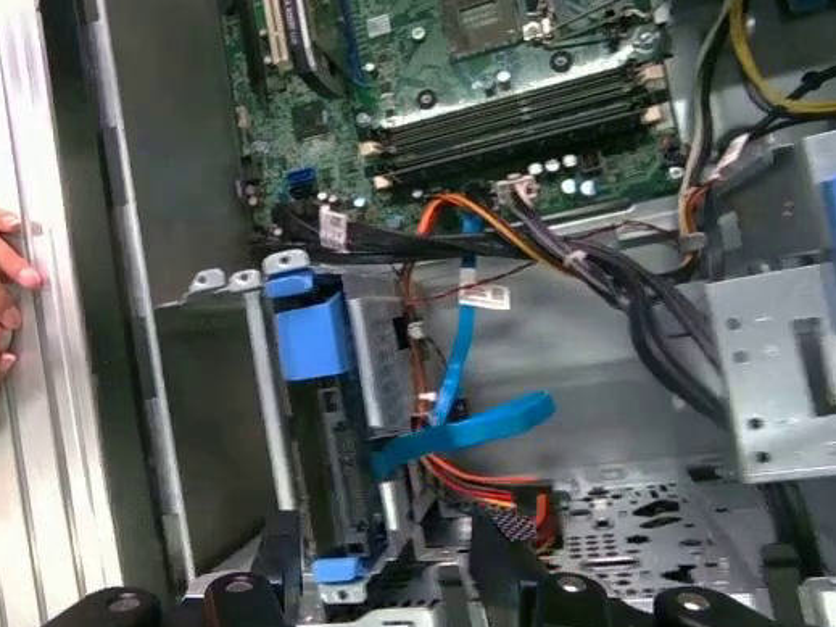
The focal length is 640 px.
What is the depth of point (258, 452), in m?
0.353
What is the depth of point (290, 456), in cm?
24.5
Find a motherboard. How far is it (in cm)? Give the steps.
Position in the image: (443, 42)
Edges: (231, 68), (663, 43)
Size in pixels = √((663 - 231)² + (68 - 43)²) = 433 px
Real size ≈ 25.3 cm
Depth = focal length × real size / size in pixels = 640 × 25.3 / 433 = 37.4 cm
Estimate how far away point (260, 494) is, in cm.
34.2
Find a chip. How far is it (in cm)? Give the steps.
Position in the image: (479, 10)
Edges: (443, 26), (516, 8)
Size in pixels = √((516 - 443)² + (26 - 8)²) = 75 px
Real size ≈ 4.1 cm
Depth = focal length × real size / size in pixels = 640 × 4.1 / 75 = 35.0 cm
